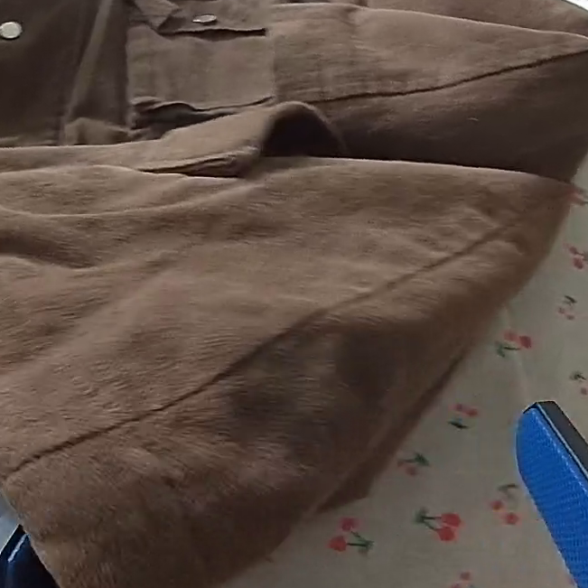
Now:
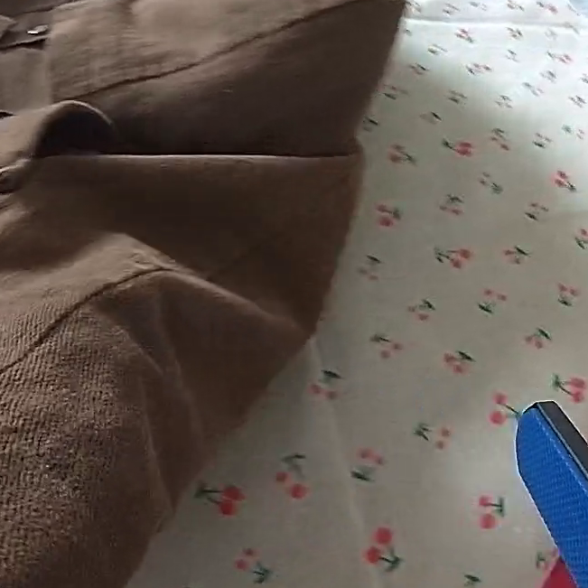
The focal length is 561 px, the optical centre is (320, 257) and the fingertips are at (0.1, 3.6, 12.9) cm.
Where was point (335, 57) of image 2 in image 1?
[577, 103]
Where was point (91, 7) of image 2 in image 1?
[309, 11]
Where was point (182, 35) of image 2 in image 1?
[418, 55]
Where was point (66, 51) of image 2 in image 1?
[291, 53]
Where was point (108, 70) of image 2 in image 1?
[344, 80]
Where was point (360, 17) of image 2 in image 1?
out of view
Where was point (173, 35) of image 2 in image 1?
[408, 54]
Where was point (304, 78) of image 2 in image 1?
[550, 119]
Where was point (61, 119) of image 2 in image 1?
[286, 118]
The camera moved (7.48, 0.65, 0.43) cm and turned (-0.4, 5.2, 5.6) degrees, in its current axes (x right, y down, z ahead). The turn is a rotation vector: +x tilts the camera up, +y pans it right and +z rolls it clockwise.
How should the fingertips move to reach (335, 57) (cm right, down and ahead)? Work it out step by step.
Same point in image 1: (577, 103)
Lens distortion: too large to triangulate
Depth by eye ≈ 22.7 cm
Right of the camera ≈ 0.6 cm
Down from the camera ≈ -8.5 cm
Offset = (right, down, depth) - fingertips = (0.6, -8.5, 22.7) - (0.1, 3.6, 12.9) = (0.5, -12.1, 9.8) cm
Between the fingers? no
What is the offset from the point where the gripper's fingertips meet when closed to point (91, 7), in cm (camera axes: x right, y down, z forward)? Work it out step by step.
Same point in image 1: (309, 11)
Lens distortion: too large to triangulate
Depth by eye ≈ 24.3 cm
Right of the camera ≈ -11.5 cm
Down from the camera ≈ -12.5 cm
Offset = (right, down, depth) - fingertips = (-11.5, -12.5, 24.3) - (0.1, 3.6, 12.9) = (-11.6, -16.1, 11.4) cm
Between the fingers? no
